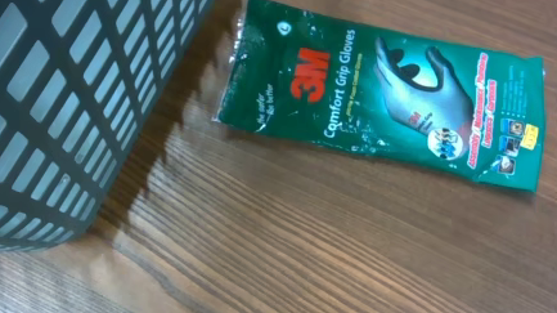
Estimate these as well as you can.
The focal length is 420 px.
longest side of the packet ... 11.5 inches.
